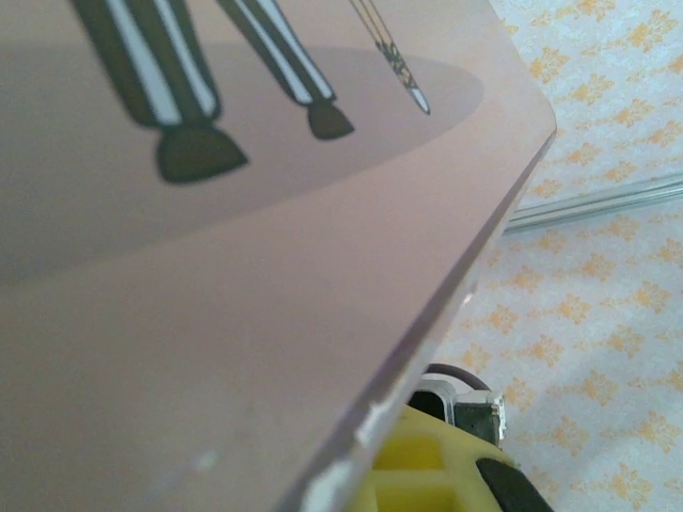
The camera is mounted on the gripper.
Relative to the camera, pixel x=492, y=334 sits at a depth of 79.9 centimeters.
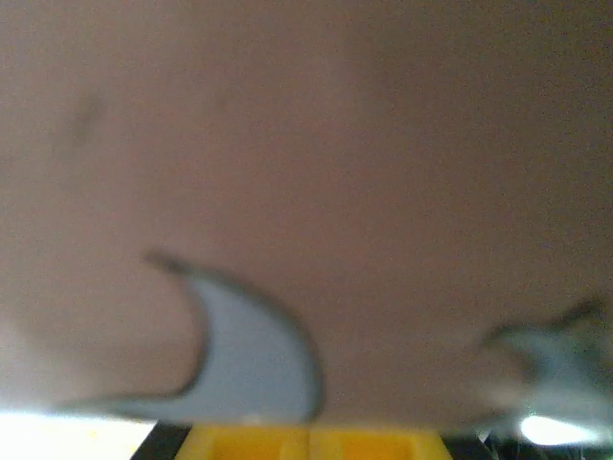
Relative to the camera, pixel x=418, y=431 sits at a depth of 5.7 centimeters.
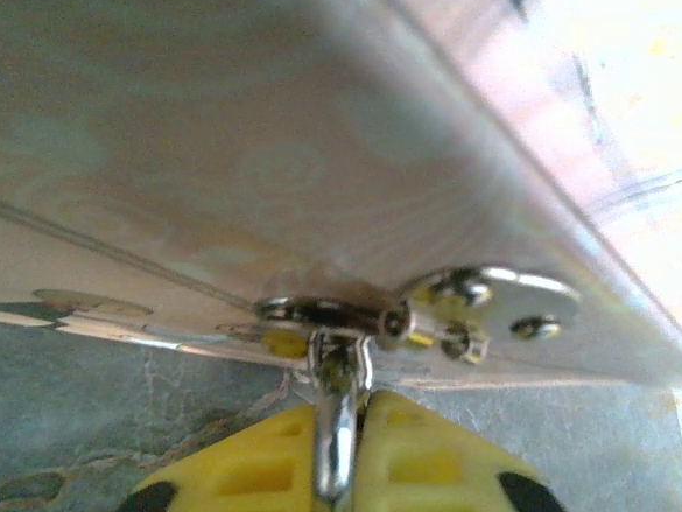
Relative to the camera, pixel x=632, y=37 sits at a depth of 52.9 centimeters.
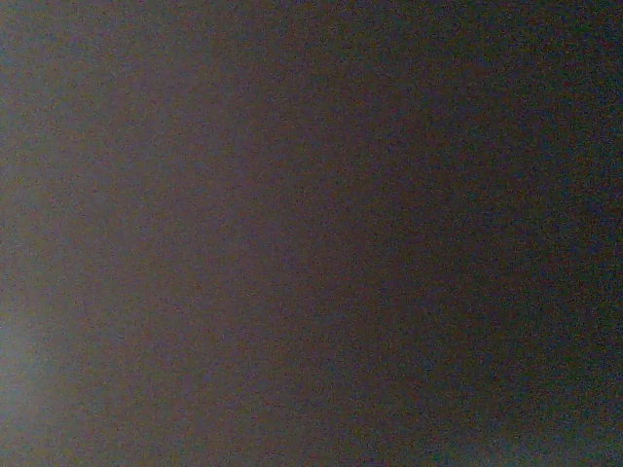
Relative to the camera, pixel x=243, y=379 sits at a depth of 2.3 centimeters.
